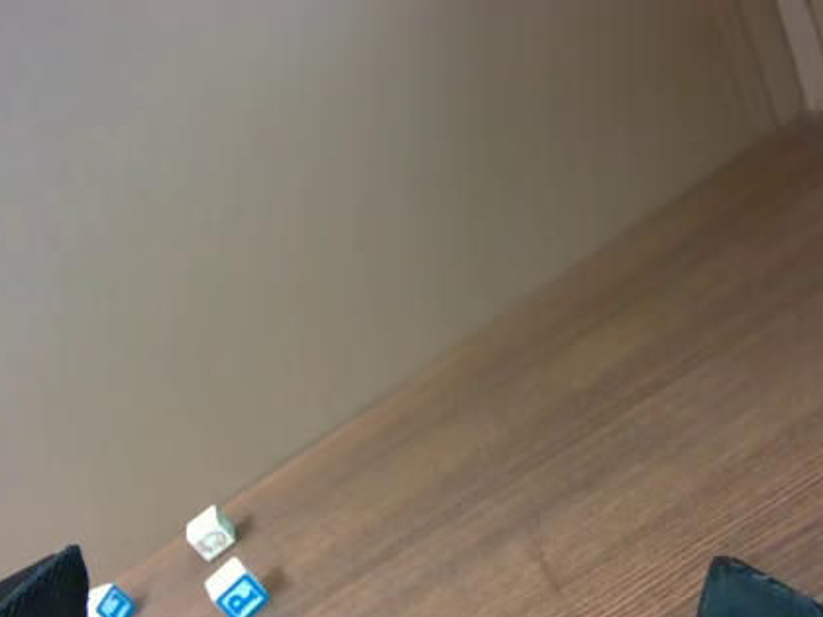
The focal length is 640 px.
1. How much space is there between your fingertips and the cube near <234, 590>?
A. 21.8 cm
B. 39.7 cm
B.
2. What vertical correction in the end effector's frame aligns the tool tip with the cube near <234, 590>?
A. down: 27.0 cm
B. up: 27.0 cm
A.
